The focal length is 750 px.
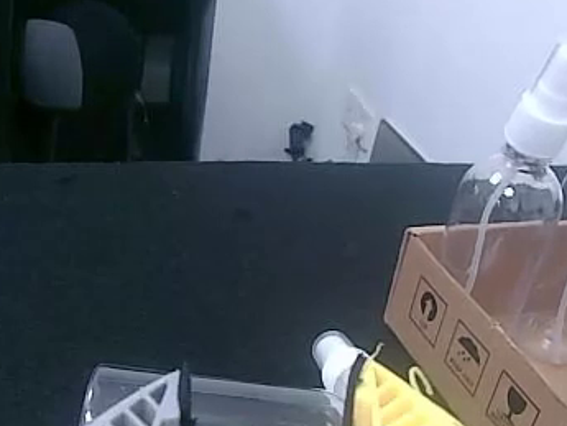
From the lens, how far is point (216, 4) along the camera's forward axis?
5.293 feet

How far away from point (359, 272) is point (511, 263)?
92 millimetres

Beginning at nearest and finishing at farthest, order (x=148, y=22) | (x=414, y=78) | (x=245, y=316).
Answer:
1. (x=245, y=316)
2. (x=414, y=78)
3. (x=148, y=22)

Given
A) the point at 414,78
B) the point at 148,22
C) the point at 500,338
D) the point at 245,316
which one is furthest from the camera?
the point at 148,22

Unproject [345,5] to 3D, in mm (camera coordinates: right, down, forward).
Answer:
(128, -423, 1579)

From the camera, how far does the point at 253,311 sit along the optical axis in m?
0.352

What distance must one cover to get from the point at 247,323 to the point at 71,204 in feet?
0.429

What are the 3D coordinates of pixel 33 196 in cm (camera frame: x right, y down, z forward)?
(-13.7, -0.9, 40.9)

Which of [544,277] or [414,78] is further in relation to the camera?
[414,78]

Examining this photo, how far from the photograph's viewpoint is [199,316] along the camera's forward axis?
0.342 m

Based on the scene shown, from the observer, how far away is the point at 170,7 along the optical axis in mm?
1610

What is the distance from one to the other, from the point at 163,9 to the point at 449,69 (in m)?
0.668

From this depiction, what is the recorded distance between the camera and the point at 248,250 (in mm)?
397

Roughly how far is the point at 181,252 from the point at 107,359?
0.091 meters

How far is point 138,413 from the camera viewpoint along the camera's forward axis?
0.370ft

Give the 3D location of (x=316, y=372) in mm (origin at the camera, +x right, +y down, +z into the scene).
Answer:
(14, 70, 323)

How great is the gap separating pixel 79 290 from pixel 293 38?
4.550 feet

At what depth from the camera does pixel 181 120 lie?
1780 millimetres

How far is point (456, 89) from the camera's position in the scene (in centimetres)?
122.7

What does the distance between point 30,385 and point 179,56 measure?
1.493 meters

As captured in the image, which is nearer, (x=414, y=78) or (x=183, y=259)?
(x=183, y=259)

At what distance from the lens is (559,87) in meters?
0.277

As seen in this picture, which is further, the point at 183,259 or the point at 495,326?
the point at 183,259
